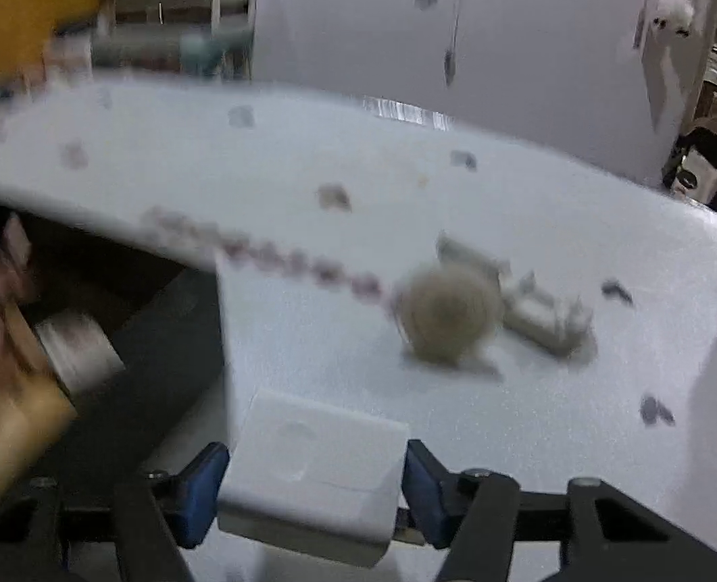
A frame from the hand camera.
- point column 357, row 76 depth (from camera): 48.6 inches
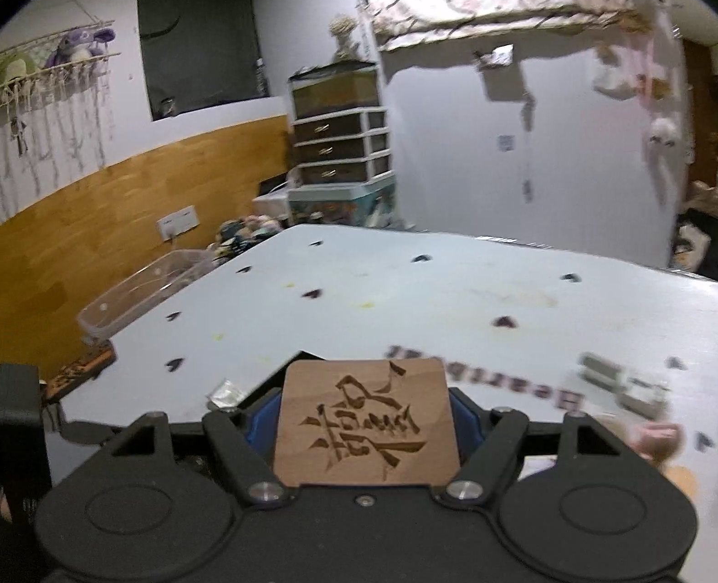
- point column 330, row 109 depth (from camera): 45.3 inches
